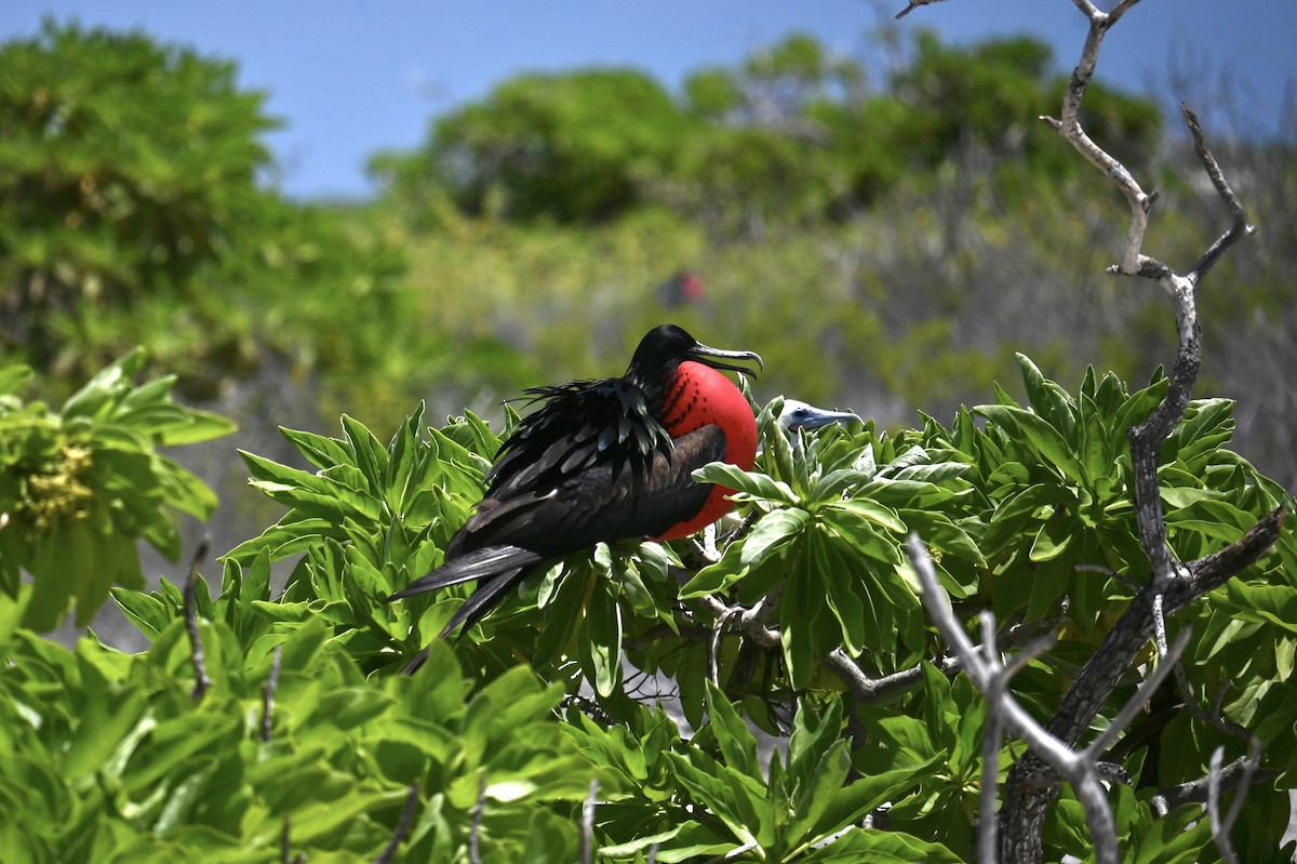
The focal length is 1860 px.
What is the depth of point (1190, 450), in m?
3.313
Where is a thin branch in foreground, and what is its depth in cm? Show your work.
Pixel: (1225, 196)
Edges: (1187, 105), (1224, 253)
Span in pixels = sqrt((1224 - 1187)^2 + (253 - 105)^2) = 153 px
Actual span ≈ 23.8 cm
Distance = focal length * actual span / span in pixels = 1860 * 23.8 / 153 = 289.3 cm
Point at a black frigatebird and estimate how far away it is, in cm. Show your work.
Pixel: (603, 467)
Edges: (390, 599), (759, 358)
Span in pixels = sqrt((759 - 390)^2 + (599 - 358)^2) = 441 px
Actual span ≈ 75.5 cm
Distance = focal length * actual span / span in pixels = 1860 * 75.5 / 441 = 318.4 cm
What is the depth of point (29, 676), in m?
2.665
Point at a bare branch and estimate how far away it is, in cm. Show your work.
Pixel: (830, 662)
Edges: (677, 576), (949, 673)
Span in pixels = sqrt((949 - 677)^2 + (673 - 576)^2) = 289 px
Actual span ≈ 50.8 cm
Distance = focal length * actual span / span in pixels = 1860 * 50.8 / 289 = 326.9 cm
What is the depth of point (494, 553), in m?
3.040
